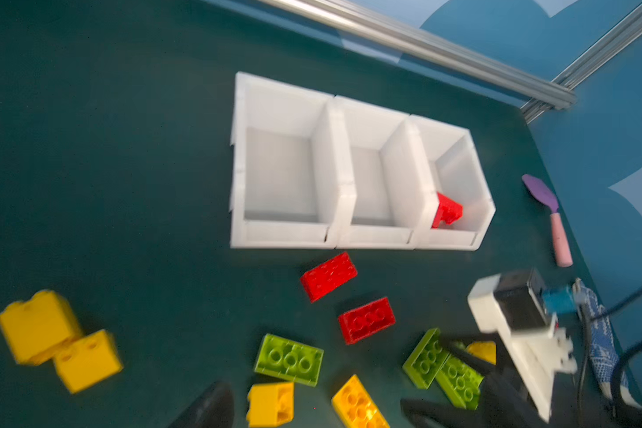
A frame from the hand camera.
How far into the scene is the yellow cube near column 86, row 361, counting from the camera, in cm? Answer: 23.3 centimeters
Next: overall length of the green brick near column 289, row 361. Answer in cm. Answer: 6.5 centimeters
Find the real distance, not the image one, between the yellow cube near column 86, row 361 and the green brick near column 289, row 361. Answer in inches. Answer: 6.5 inches
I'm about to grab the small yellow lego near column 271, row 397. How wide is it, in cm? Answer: 4.2 centimeters
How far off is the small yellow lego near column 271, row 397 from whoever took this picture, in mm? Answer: 277 millimeters
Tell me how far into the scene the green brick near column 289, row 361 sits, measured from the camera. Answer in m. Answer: 0.308 meters
